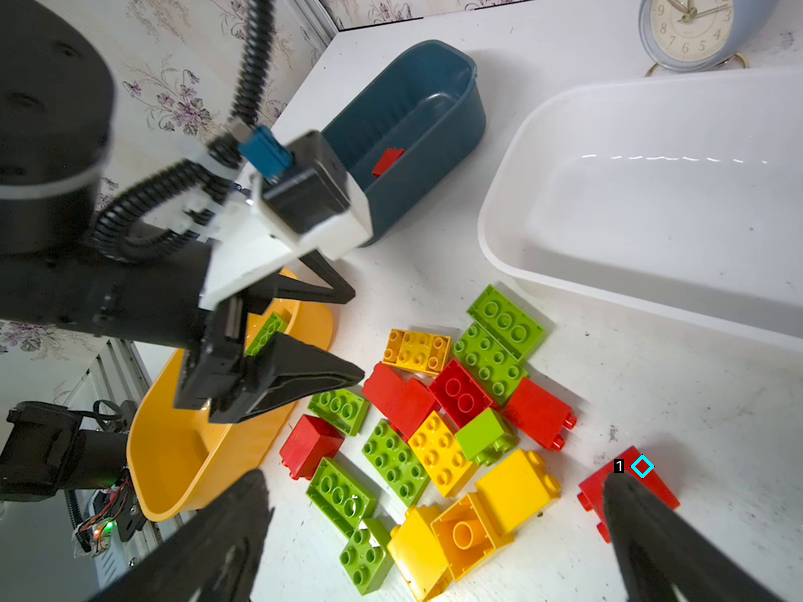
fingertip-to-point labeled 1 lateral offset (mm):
right 117
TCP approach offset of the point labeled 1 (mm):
66
